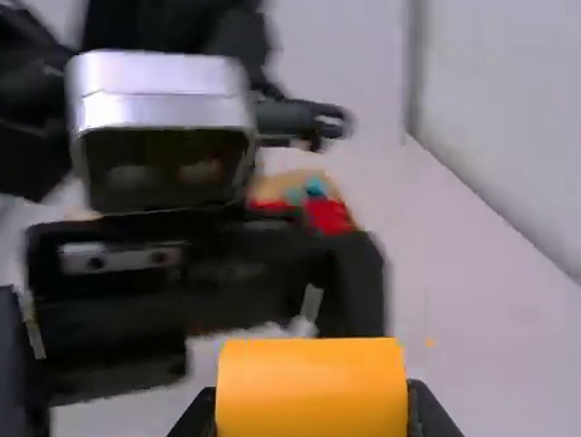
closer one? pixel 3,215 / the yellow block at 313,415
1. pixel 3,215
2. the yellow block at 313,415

2

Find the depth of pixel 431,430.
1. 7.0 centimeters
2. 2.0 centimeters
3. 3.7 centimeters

1

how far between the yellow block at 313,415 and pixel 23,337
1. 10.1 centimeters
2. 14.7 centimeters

1

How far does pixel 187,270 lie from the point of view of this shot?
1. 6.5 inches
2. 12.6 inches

1

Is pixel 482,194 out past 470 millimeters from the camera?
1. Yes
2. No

1

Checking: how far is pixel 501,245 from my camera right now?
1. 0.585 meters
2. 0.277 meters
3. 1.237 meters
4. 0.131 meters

1

